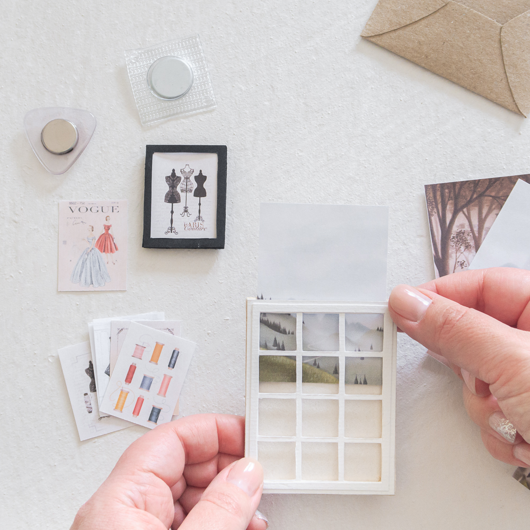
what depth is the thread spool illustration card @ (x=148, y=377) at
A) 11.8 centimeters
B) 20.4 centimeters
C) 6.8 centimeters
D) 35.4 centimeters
B

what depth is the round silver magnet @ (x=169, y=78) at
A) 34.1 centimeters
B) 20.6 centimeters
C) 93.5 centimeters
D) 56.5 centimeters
B

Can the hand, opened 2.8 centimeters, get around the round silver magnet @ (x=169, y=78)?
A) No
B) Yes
B

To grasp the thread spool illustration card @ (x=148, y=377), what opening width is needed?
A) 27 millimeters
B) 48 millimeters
A

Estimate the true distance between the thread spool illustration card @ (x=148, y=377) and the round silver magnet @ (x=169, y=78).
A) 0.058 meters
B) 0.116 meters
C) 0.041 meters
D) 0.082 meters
B

